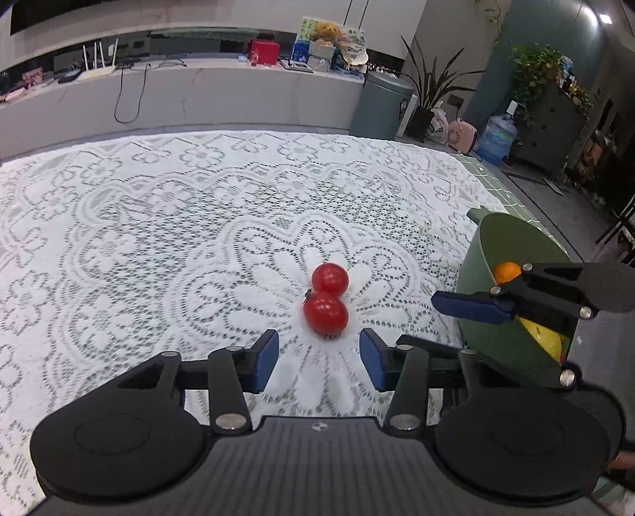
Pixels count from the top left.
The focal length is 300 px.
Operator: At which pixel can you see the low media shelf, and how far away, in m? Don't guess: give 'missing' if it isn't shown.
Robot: (190, 85), 1.08 m
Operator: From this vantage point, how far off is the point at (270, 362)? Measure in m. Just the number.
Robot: 0.12
